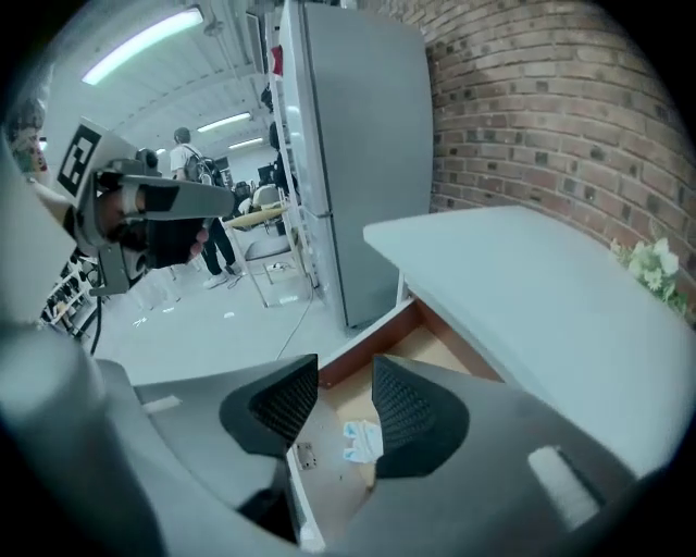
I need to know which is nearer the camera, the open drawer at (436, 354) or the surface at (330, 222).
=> open drawer at (436, 354)
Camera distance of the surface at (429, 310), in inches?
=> 10.6
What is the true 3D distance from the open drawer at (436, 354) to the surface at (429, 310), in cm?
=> 10.3
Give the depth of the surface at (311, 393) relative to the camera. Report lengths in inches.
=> 3.4
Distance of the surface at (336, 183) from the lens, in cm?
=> 51.9
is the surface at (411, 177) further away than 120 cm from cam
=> No.
